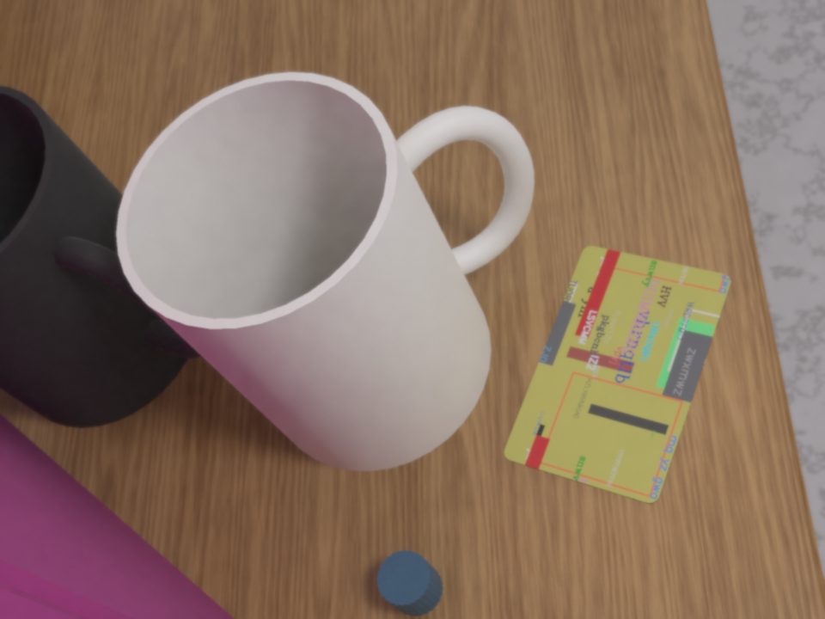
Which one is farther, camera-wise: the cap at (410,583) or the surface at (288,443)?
The surface at (288,443) is more distant.
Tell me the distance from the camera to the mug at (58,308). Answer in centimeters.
Roughly 36.5 cm from the viewpoint.
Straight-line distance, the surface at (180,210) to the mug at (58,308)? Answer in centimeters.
Around 5.8 cm, point to point.
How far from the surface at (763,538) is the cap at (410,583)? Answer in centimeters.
I get 11.0 cm.
